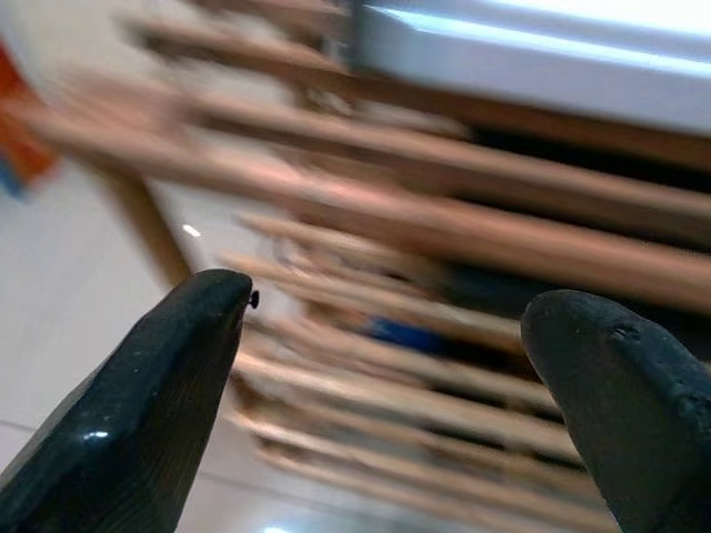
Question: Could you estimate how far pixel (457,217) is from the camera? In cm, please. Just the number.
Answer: 14.6

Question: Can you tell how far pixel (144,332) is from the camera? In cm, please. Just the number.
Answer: 6.8

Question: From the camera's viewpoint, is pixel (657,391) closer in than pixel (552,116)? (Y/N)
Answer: Y

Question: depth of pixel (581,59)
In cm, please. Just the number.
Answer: 14.8

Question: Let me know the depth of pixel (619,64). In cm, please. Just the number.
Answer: 14.7

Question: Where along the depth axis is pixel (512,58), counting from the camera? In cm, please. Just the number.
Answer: 15.4

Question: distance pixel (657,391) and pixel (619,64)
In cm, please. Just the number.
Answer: 12.6

